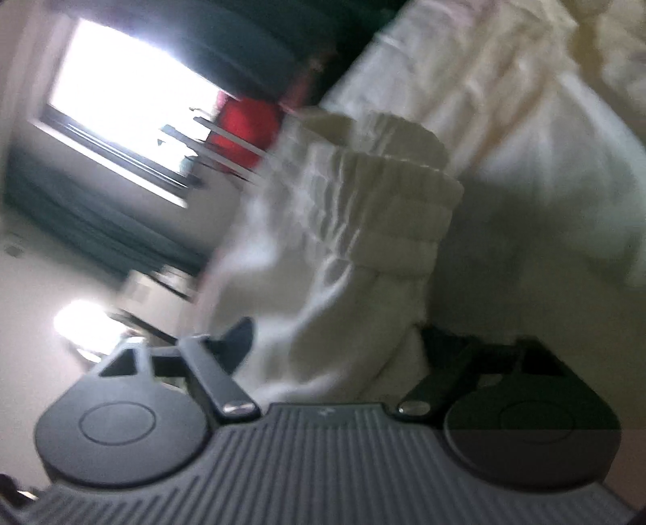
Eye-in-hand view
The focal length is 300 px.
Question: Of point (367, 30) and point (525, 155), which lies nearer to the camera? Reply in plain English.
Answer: Point (525, 155) is in front.

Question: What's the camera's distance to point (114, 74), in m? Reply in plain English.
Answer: 1.256 m from the camera.

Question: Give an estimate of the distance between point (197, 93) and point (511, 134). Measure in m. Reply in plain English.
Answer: That's roughly 1.818 m.

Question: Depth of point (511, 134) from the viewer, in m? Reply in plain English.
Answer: It's 0.160 m away.

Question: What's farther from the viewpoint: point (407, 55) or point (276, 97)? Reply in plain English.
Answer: Point (276, 97).

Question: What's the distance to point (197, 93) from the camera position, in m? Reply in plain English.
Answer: 1.471 m or so.

